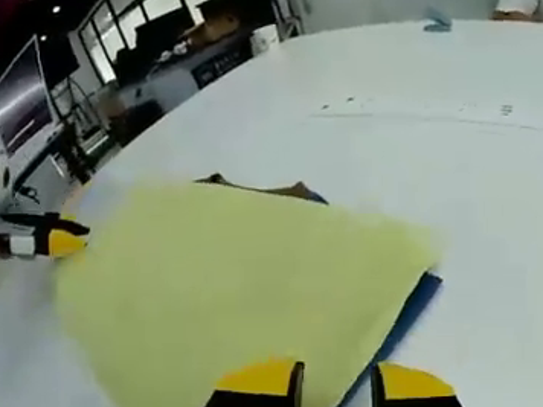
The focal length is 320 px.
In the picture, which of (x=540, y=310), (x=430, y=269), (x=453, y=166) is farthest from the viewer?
(x=453, y=166)

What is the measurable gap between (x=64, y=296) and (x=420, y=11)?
264.2 cm

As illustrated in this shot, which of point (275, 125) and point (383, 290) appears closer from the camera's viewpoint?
point (383, 290)

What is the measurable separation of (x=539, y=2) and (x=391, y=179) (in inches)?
38.52

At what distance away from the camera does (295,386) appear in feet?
0.278

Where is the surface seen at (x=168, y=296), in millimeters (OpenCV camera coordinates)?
(-82, 71, 236)

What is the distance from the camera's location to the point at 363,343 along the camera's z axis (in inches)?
5.77

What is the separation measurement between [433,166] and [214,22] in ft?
7.624

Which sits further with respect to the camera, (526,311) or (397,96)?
(397,96)

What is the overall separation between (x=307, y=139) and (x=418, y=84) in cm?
18.4

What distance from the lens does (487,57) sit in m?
0.405

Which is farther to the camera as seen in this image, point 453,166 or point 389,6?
point 389,6

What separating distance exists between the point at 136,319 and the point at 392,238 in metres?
0.205

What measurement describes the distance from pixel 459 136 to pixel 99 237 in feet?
1.400

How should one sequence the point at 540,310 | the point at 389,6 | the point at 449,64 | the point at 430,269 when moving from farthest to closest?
1. the point at 389,6
2. the point at 449,64
3. the point at 430,269
4. the point at 540,310

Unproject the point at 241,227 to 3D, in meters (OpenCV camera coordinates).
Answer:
(-0.024, 0.020, 0.263)

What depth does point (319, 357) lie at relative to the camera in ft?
0.495

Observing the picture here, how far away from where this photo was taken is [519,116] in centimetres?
25.6

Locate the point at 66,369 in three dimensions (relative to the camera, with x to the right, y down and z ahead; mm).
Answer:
(-199, 148, 226)

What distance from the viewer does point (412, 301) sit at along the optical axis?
16.5 cm

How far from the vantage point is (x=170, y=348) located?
199 mm

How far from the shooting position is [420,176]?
247 mm

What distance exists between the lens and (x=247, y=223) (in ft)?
0.870
